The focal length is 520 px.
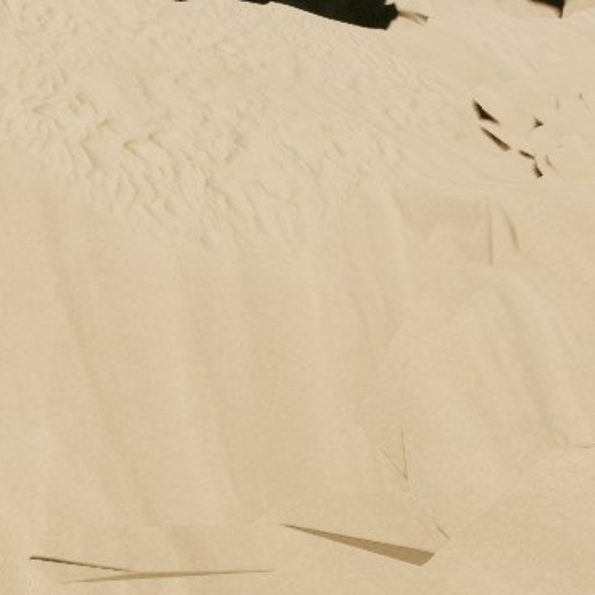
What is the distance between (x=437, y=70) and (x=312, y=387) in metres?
9.88

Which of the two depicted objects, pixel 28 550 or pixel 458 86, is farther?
pixel 458 86

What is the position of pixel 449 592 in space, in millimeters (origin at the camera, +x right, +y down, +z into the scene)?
(887, 1717, 2895)

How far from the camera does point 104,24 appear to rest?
10.0 meters

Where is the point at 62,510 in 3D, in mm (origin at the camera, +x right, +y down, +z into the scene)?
(-2450, 2246, 5586)

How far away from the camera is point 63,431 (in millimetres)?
5815

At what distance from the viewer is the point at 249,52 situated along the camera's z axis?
35.3 feet

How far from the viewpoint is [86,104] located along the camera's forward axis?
7553 millimetres

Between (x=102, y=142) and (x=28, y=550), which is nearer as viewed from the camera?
(x=28, y=550)

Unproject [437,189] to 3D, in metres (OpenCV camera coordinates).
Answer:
(2.06, -1.56, 7.40)

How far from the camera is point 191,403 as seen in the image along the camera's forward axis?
6068 millimetres

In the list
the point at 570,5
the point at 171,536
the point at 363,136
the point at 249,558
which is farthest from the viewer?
the point at 570,5

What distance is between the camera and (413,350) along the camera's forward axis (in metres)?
4.33

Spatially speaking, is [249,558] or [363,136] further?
[363,136]

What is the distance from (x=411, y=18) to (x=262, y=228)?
665 inches

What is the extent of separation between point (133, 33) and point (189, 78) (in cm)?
211

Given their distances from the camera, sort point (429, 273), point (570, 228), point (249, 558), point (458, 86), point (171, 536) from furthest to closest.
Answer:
1. point (458, 86)
2. point (429, 273)
3. point (570, 228)
4. point (171, 536)
5. point (249, 558)

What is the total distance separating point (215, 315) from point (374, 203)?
2.82m

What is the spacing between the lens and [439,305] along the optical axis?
15.8ft

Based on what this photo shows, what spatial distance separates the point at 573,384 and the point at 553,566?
82.0 inches

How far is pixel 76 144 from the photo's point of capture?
22.3ft

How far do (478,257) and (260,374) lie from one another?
310cm

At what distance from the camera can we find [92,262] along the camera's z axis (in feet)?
20.0
